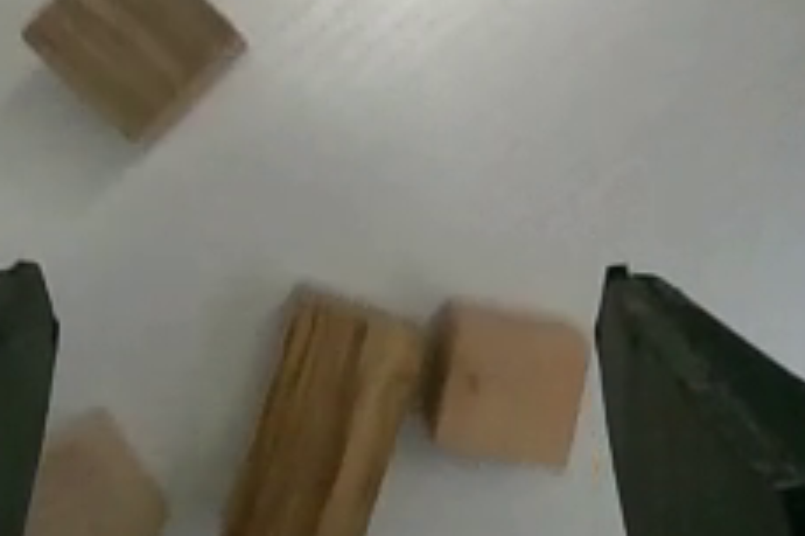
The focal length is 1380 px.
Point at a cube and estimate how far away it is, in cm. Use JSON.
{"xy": [502, 369], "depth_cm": 29.4}
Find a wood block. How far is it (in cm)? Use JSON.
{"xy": [131, 36], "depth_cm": 25.9}
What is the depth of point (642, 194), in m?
0.32
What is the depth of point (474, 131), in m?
0.32
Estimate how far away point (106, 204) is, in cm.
31.7
